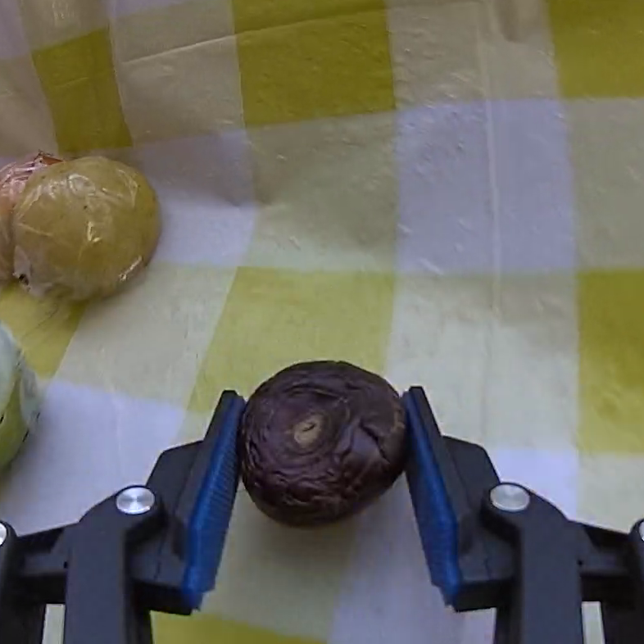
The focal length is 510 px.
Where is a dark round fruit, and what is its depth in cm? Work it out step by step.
Location: (319, 428)
Edge pixels: (239, 443), (404, 443)
Apparent size = 404 - 239 = 165 px
Physical size: about 3.6 cm
Depth = focal length * physical size / apparent size = 510 * 3.6 / 165 = 11.1 cm
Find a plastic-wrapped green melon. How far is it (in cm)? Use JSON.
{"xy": [83, 217], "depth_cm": 16.1}
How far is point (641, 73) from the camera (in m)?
0.133
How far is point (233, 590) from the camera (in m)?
0.110
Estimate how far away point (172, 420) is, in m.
0.145
